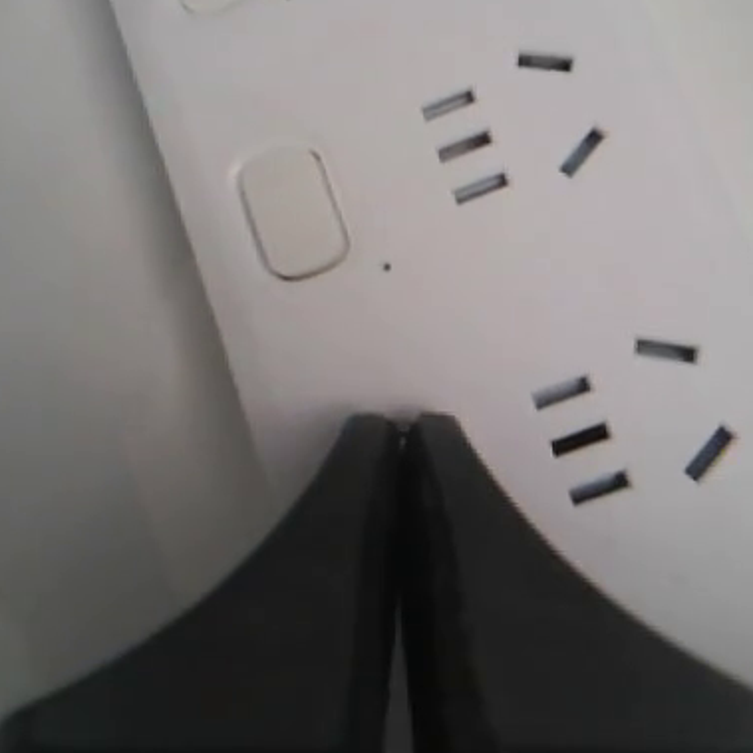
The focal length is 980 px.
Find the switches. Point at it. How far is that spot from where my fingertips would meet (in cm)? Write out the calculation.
Where the fingertips would meet: pixel (402, 538), depth ≈ 12.0 cm
Switches: pixel (295, 211), depth ≈ 13.7 cm
Ahead = object depth − fingertip depth = 13.7 − 12.0 = 1.7 cm
Right of the fingertips ≈ -1.5 cm
Down from the fingertips ≈ -4.1 cm
Distance = √(ahead² + right² + down²) = √(1.7² + (-1.5)² + (-4.1)²) = 4.7 cm
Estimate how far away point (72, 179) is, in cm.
16.2
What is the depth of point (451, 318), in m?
0.132
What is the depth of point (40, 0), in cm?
16.7
